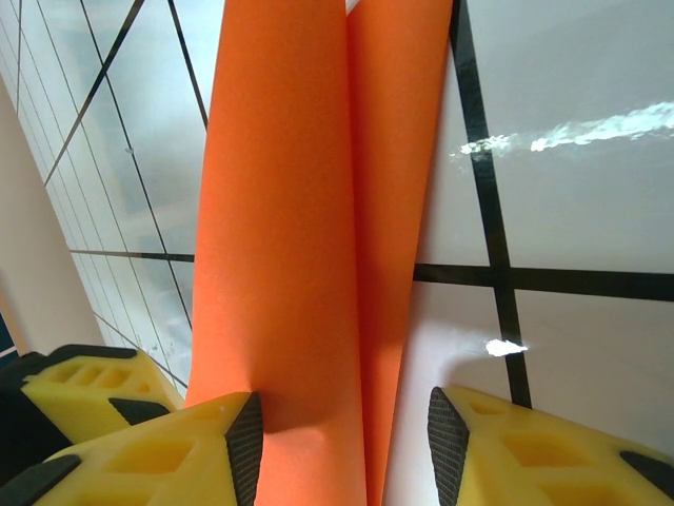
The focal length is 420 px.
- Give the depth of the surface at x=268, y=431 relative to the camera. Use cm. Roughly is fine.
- 10 centimeters
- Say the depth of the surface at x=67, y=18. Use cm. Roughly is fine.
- 23 centimeters
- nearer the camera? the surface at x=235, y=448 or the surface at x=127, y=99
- the surface at x=235, y=448
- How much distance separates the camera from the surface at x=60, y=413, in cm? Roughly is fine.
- 15 centimeters
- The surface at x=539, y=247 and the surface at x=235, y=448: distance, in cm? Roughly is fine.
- 6 centimeters
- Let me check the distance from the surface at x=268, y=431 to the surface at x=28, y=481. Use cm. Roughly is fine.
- 5 centimeters
